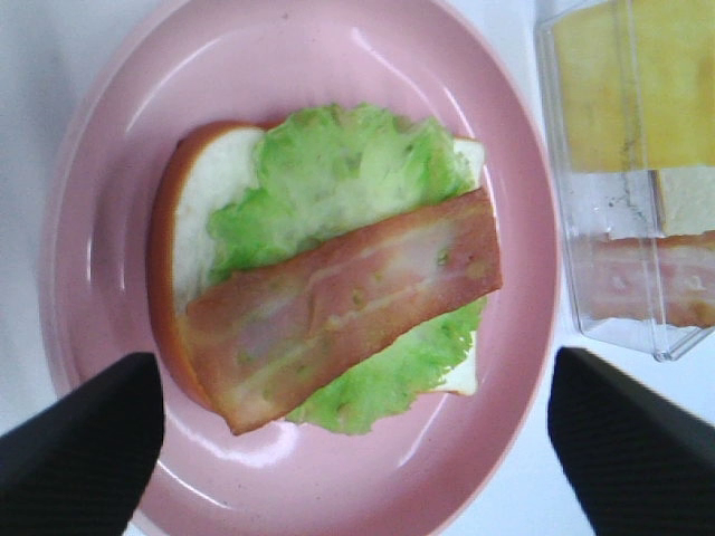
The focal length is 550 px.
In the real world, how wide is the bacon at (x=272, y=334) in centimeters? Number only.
4.3
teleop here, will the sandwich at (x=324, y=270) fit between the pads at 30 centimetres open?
yes
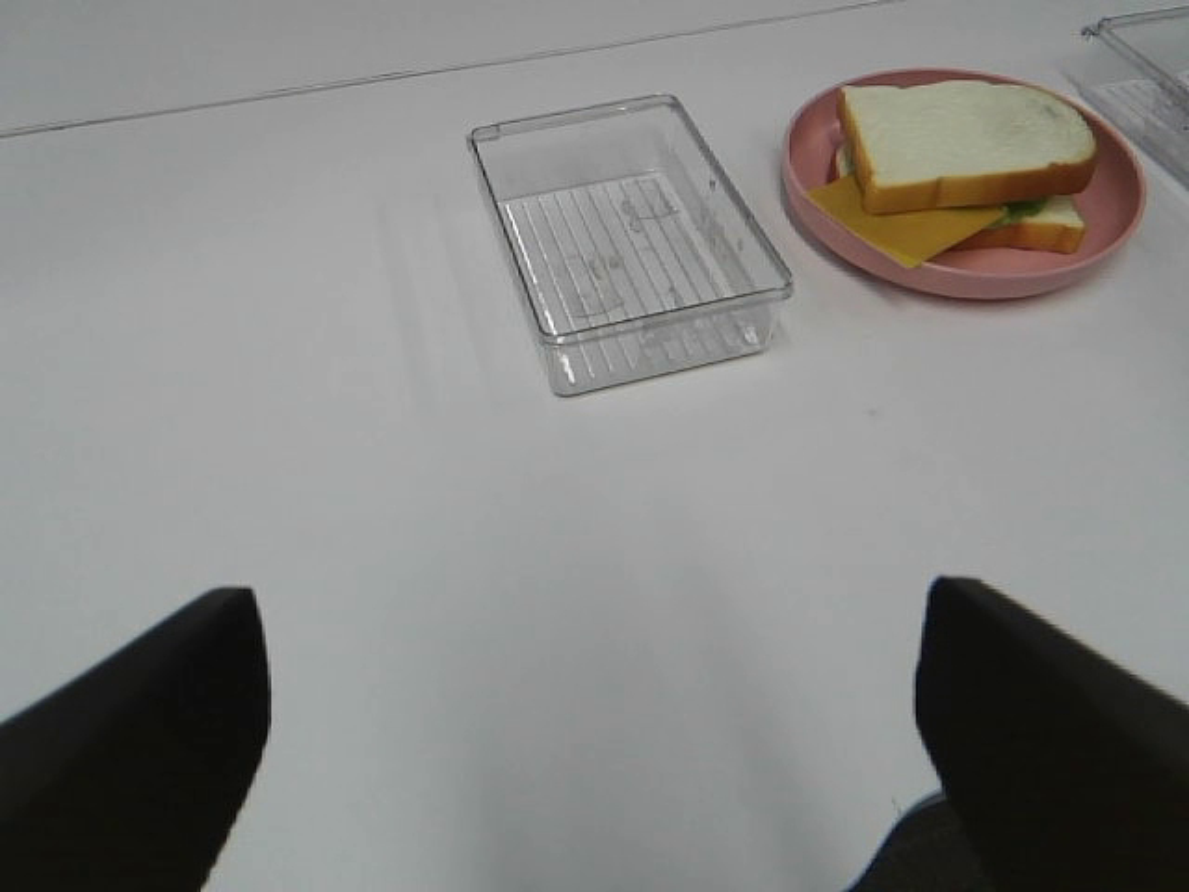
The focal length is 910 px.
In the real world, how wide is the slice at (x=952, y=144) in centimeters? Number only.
13.4
